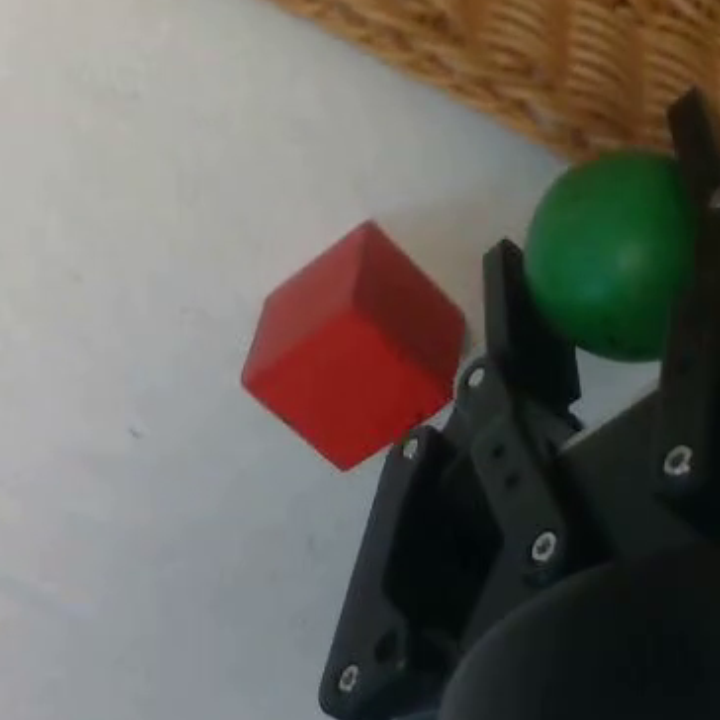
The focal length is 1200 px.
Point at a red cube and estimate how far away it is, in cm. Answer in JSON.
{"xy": [360, 337], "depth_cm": 36.0}
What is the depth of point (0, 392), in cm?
44.5
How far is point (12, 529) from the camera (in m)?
0.49
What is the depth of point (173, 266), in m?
0.41
